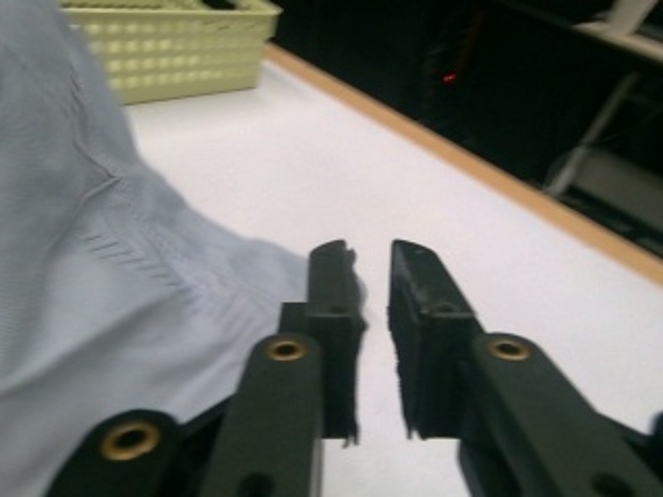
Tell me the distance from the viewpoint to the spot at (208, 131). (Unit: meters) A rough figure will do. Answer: Around 0.41 meters
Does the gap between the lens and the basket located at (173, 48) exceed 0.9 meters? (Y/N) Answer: N
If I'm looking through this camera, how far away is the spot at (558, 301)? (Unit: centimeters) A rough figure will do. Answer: Around 34 centimeters
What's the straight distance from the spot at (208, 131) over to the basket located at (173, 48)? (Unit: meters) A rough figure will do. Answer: Around 0.08 meters
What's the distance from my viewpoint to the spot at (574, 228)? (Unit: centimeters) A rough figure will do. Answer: Around 47 centimeters
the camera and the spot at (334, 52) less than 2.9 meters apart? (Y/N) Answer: Y
